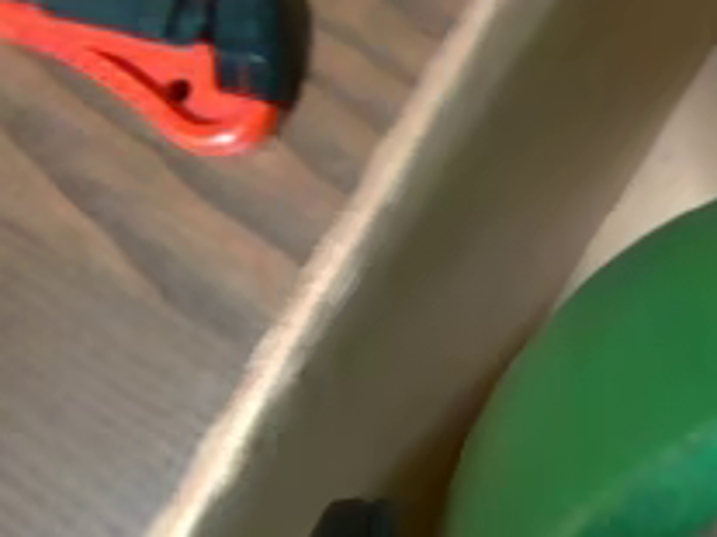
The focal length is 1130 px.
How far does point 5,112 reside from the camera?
23.6 centimetres

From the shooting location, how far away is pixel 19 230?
233mm

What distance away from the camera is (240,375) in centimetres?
21.5

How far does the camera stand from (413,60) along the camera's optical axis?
0.676 ft

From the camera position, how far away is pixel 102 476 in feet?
0.737

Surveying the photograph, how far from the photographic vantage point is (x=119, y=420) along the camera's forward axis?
0.224m

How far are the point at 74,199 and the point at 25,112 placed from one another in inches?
0.85

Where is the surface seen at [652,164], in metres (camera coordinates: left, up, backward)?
(-0.050, 0.018, -0.187)

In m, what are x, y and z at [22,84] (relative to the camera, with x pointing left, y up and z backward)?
(0.067, 0.038, -0.235)

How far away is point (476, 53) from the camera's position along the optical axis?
0.108m

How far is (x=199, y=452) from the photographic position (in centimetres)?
21.8

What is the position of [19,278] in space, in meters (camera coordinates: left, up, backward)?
(0.066, -0.001, -0.233)

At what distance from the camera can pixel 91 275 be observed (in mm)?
227
